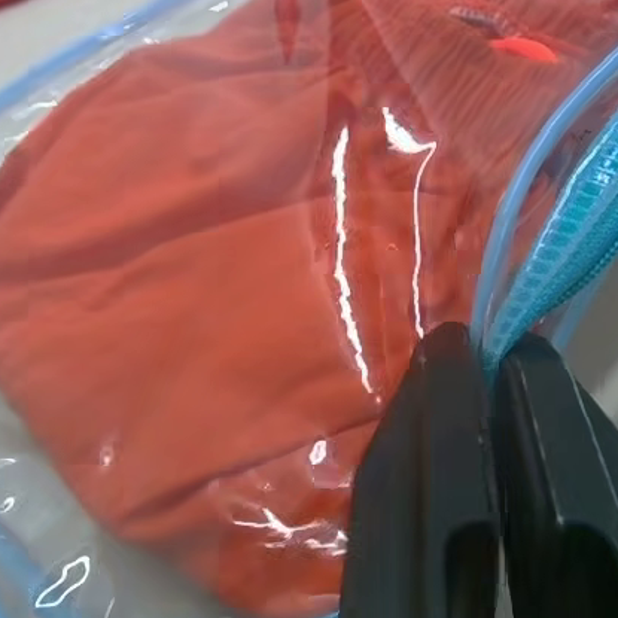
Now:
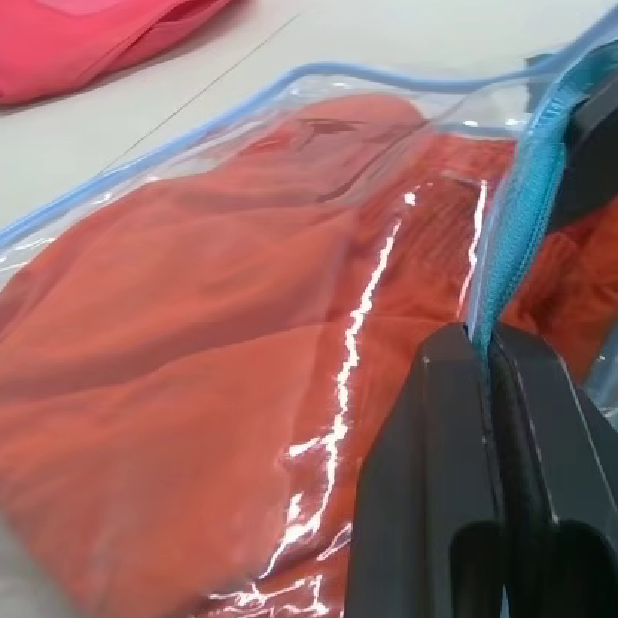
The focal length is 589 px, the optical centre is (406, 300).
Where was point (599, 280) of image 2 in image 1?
out of view
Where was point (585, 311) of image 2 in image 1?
out of view
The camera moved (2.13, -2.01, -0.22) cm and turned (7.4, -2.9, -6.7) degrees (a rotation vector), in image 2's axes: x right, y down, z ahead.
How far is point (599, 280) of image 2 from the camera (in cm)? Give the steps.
Same point in image 1: out of view, so can't triangulate
Depth ≈ 15.5 cm
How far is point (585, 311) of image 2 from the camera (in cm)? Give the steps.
Same point in image 1: out of view, so can't triangulate
Depth ≈ 15.7 cm
